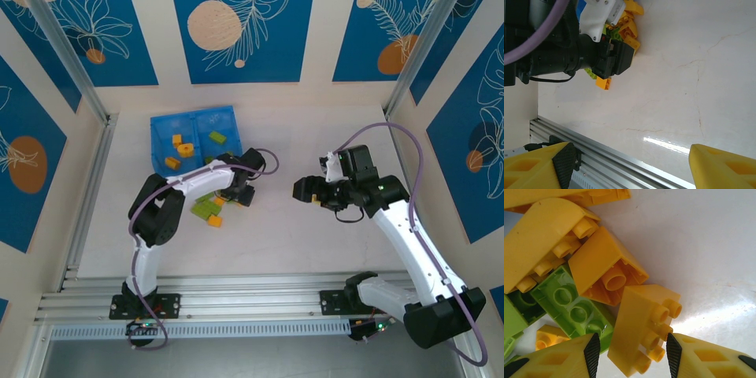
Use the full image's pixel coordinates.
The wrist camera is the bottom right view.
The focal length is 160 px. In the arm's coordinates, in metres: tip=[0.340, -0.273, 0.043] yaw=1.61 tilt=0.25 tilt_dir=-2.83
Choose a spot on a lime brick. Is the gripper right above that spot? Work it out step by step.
Lime brick: at (573, 306)
Spot straight below the gripper: (632, 341)
Offset right in the picture: about -0.039 m
Offset up in the picture: about 0.018 m
Picture right, in the arm's axes = (cos(yaw), sin(yaw)) = (cos(1.61), sin(1.61)) = (-0.039, 0.999)
Picture up, in the arm's axes = (-sin(yaw), cos(yaw)) = (-0.999, -0.039)
Move = offset right * picture right + offset up * picture up = -0.039 * (-0.039, 0.999) + 0.018 * (-0.999, -0.039) = (-0.016, -0.040) m
New position = tip + move = (0.340, -0.273) + (-0.016, -0.040) = (0.324, -0.313) m
Distance to move = sqrt((-0.016)^2 + (-0.040)^2) = 0.043 m
Lined up (within 0.02 m)? 0.043 >= 0.02, so no
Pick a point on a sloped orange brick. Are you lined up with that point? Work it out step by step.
Sloped orange brick: at (604, 268)
Spot straight below the gripper: (632, 341)
Offset right in the picture: about -0.013 m
Offset up in the picture: about 0.045 m
Picture right, in the arm's axes = (cos(yaw), sin(yaw)) = (cos(1.61), sin(1.61)) = (-0.039, 0.999)
Picture up, in the arm's axes = (-sin(yaw), cos(yaw)) = (-0.999, -0.039)
Move = offset right * picture right + offset up * picture up = -0.013 * (-0.039, 0.999) + 0.045 * (-0.999, -0.039) = (-0.044, -0.015) m
New position = tip + move = (0.340, -0.273) + (-0.044, -0.015) = (0.296, -0.288) m
Distance to move = sqrt((-0.044)^2 + (-0.015)^2) = 0.046 m
Lined up (within 0.02 m)? 0.046 >= 0.02, so no
